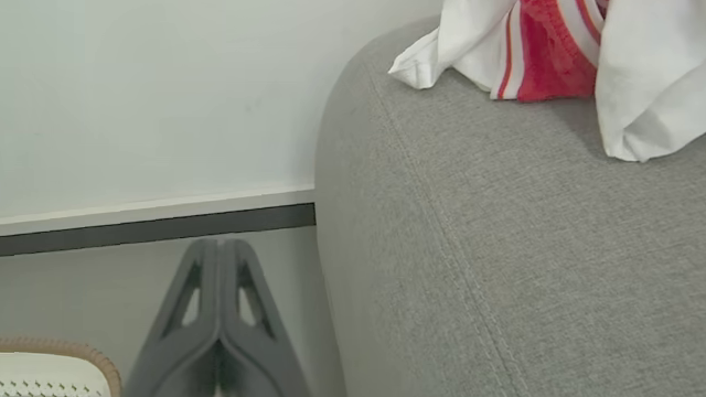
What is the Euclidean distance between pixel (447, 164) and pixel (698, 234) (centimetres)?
approximately 12.1 centimetres
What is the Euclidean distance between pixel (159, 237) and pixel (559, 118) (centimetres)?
approximately 58.7 centimetres
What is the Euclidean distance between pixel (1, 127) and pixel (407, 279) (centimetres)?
approximately 57.7 centimetres
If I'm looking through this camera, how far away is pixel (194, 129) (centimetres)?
approximately 66.2 centimetres
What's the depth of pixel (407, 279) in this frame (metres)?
approximately 0.297 metres
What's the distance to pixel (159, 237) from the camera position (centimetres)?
approximately 75.0 centimetres
